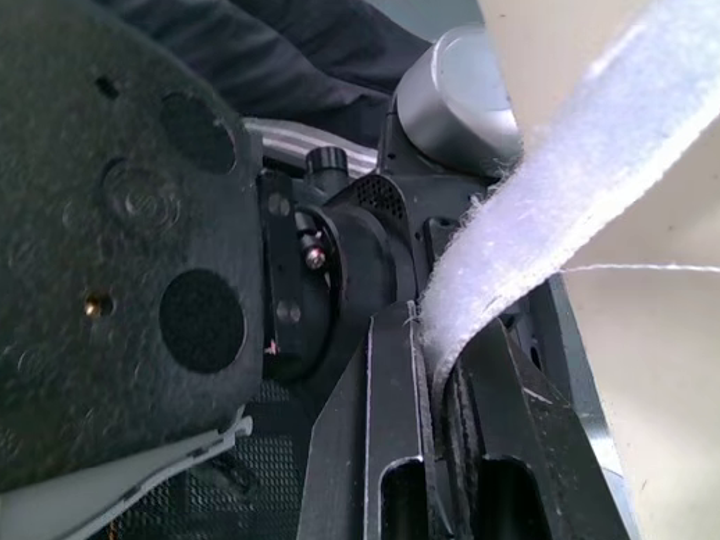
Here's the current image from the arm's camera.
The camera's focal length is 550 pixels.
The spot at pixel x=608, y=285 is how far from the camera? 11.0 cm or so.
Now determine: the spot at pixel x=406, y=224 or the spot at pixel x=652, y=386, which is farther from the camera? It would be the spot at pixel x=406, y=224.
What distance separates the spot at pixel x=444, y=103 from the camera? The depth is 29.0 cm.
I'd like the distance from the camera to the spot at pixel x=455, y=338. 7.5 cm from the camera.
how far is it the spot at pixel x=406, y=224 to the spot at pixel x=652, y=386 It's about 16.1 cm.
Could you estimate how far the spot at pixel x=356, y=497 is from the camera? Its depth is about 6.0 cm.
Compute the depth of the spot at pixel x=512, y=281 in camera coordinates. It's about 7.3 cm away.
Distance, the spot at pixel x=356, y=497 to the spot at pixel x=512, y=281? Around 3.4 cm, point to point.
